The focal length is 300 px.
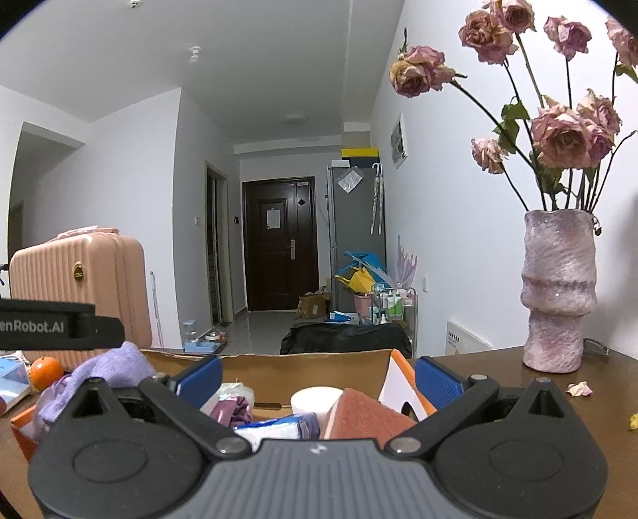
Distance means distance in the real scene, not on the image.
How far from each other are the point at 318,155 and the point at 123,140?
117.76 inches

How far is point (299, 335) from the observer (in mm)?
1158

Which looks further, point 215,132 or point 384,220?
point 215,132

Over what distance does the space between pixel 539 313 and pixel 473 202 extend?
0.820 meters

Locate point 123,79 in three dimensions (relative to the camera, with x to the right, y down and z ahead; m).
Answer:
(-1.878, -1.992, 1.815)

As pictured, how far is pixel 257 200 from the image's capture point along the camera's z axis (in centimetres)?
461.6

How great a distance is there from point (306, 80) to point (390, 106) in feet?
3.433

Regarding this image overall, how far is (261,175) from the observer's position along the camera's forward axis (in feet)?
14.850

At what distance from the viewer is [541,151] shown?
8.79 inches

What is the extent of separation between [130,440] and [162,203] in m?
2.898

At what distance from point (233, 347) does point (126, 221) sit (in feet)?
5.652

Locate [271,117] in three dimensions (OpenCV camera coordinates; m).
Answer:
(-0.630, -2.226, 3.387)

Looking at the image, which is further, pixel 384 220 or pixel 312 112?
pixel 312 112

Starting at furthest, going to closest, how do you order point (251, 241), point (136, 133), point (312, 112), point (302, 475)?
point (251, 241)
point (312, 112)
point (136, 133)
point (302, 475)

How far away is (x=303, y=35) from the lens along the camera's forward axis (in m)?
1.763

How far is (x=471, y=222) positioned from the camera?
42.03 inches

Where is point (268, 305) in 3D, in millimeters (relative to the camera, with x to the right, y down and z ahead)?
(-844, 283, 4832)

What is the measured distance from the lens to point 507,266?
0.827 m

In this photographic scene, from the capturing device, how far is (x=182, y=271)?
8.866 feet

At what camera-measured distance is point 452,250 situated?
128.5 centimetres

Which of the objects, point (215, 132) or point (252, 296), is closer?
point (215, 132)

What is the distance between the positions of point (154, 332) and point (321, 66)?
10.022ft

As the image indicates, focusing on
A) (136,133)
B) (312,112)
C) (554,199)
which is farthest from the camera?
(312,112)
